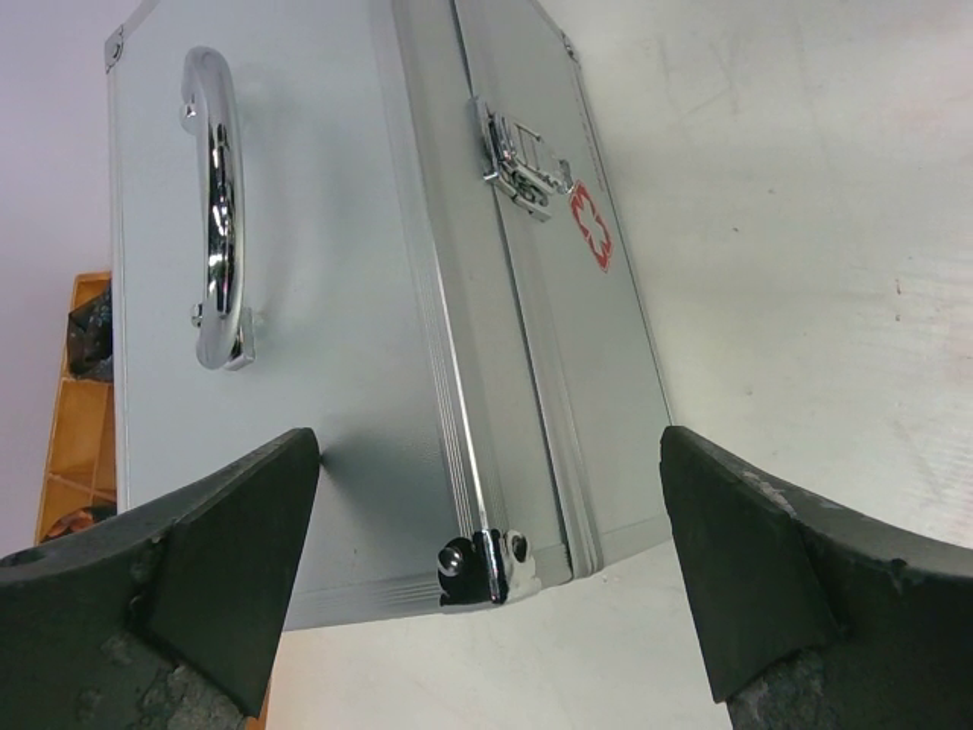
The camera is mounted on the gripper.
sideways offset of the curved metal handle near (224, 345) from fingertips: left by 7.2 cm
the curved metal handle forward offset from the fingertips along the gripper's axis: 2.8 cm
